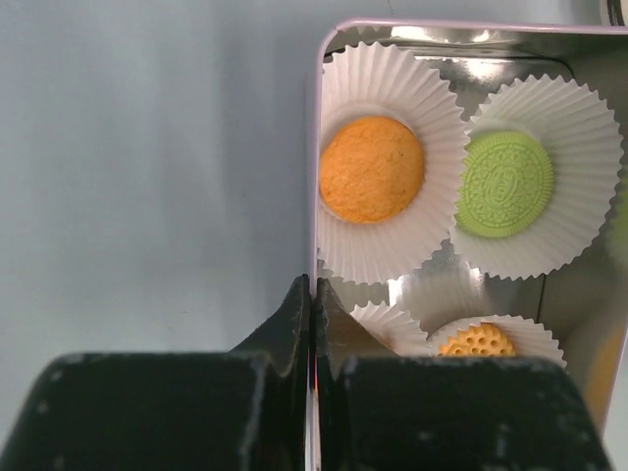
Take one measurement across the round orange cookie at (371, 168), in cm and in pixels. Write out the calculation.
Actual size ~ 4.1 cm
Edge pixels: (371, 116), (371, 223)
Size in the image = 223 - 116 = 107 px
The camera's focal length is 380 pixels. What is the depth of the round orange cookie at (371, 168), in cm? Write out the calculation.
Depth = focal length * actual size / size in the image = 380 * 4.1 / 107 = 14.6 cm
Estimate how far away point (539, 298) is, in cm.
18.5
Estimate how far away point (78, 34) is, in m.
0.131
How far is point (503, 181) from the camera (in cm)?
15.8
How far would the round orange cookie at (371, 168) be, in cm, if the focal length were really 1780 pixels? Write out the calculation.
Depth = focal length * actual size / size in the image = 1780 * 4.1 / 107 = 68.2 cm
